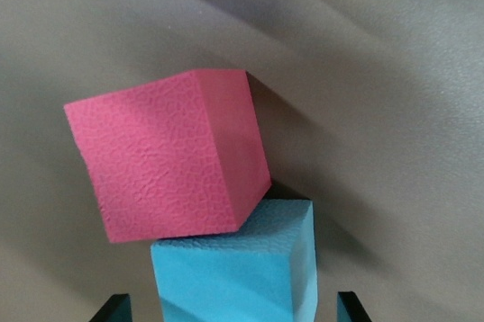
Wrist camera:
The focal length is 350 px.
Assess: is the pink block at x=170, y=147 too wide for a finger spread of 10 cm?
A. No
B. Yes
A
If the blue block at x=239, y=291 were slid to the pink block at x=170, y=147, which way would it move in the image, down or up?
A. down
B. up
B
